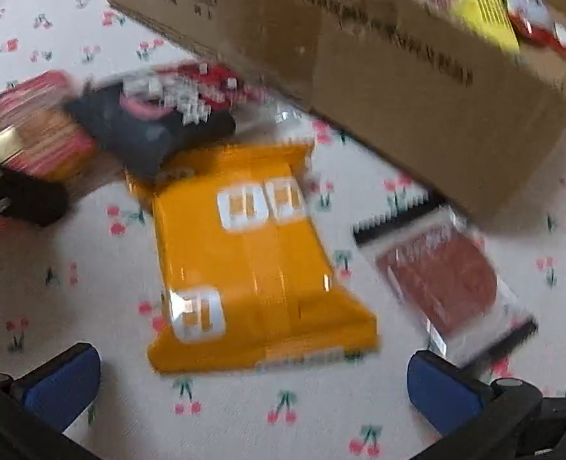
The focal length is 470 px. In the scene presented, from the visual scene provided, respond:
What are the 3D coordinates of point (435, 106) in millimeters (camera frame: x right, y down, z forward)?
(56, -45, 164)

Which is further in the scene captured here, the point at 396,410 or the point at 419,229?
the point at 419,229

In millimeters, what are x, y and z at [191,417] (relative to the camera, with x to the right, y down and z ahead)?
(-29, 60, 144)

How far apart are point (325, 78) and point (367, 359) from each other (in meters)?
0.112

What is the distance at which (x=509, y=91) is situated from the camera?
139 mm

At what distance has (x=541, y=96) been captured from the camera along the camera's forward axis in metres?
0.132

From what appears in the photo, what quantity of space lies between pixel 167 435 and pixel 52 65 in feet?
0.647

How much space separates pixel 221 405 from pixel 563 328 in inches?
5.51

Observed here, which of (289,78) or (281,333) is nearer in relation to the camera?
(281,333)

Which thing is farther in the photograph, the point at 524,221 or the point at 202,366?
the point at 524,221

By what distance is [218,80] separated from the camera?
7.57 inches

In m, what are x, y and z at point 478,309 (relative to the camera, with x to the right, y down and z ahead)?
(0.075, 0.030, 0.170)

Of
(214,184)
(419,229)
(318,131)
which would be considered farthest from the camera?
(318,131)

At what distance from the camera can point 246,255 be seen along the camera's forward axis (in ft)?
0.482

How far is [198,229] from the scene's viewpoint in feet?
0.496

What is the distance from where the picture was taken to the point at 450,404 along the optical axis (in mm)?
108

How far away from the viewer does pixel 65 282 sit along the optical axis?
0.164m

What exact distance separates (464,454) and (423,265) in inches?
4.64

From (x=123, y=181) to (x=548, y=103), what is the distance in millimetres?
162

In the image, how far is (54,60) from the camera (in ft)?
0.747

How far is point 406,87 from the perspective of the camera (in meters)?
0.167

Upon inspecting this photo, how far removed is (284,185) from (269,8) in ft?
0.258

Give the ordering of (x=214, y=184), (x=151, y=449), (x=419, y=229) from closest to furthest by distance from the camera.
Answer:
(x=151, y=449)
(x=214, y=184)
(x=419, y=229)
